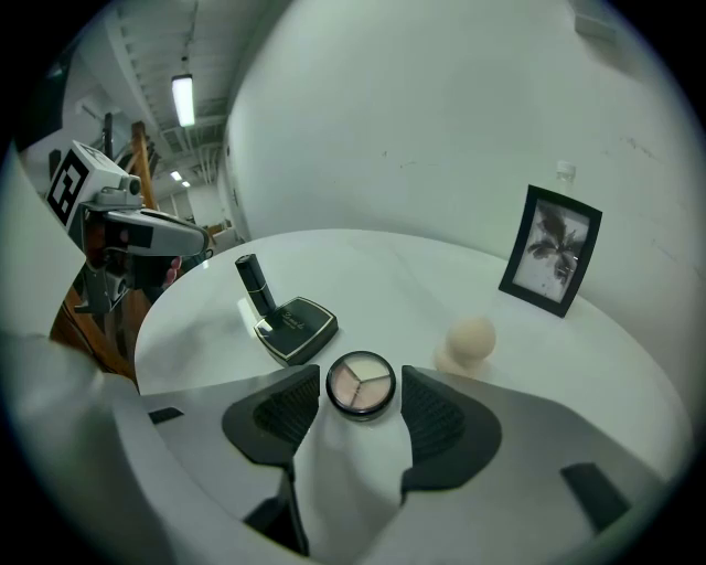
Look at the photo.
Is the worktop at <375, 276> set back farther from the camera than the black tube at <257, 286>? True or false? True.
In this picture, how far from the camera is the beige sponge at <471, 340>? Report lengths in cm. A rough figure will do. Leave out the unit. 10
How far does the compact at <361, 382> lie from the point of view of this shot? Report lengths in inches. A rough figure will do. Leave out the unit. 4
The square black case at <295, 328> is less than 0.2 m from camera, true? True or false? True.
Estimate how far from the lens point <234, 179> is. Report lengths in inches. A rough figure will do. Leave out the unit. 81
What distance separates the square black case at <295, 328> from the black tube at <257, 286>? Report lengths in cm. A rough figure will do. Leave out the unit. 7
